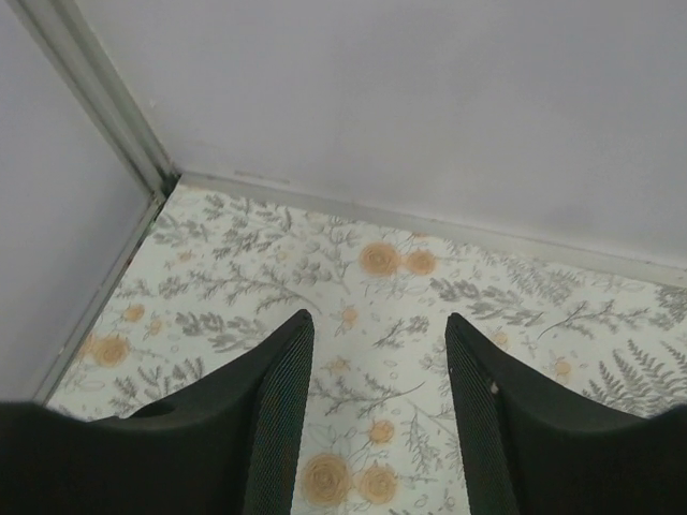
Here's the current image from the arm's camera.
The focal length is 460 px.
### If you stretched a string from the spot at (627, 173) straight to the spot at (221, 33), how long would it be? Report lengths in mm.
About 336 mm.

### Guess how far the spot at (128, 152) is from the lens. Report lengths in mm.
About 491 mm.

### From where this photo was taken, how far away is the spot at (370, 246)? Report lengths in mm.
About 463 mm.

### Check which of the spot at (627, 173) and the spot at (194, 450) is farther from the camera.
The spot at (627, 173).

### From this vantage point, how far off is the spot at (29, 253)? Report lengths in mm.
About 411 mm.

